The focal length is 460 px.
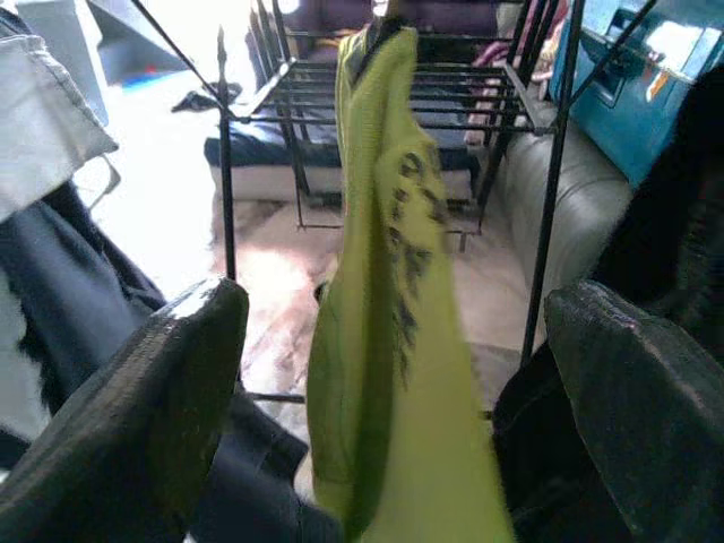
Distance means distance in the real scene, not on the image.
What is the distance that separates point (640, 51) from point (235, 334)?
0.81 meters

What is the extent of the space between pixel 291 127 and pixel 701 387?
3.960ft

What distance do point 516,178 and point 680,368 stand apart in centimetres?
100.3

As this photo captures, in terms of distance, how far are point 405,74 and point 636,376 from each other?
0.445ft

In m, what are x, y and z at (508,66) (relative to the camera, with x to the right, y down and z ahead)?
(0.307, -0.421, 0.964)

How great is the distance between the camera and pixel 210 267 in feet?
4.07

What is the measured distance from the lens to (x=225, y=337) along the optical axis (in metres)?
0.08

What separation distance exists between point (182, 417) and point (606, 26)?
931 millimetres

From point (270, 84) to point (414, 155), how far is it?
0.78 meters

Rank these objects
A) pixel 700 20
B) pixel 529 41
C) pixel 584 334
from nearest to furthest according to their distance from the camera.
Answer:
pixel 584 334 < pixel 700 20 < pixel 529 41

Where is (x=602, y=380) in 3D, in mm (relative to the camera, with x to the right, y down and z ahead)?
(41, 20, 78)

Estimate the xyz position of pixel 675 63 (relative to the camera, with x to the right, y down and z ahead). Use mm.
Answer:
(417, -269, 609)

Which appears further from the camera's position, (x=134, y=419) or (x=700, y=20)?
(x=700, y=20)

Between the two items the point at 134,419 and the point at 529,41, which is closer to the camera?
the point at 134,419

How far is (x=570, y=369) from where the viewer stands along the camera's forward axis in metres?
0.09

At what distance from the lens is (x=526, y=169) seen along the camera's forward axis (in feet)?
3.07

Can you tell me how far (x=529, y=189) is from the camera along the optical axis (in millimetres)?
912

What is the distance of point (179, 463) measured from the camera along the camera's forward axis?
0.222 feet

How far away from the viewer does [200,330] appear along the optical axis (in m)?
0.07

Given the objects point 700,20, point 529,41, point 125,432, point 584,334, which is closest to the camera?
point 125,432

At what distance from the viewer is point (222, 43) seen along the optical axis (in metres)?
0.70

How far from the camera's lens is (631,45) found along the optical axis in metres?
0.70

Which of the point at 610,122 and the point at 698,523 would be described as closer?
the point at 698,523
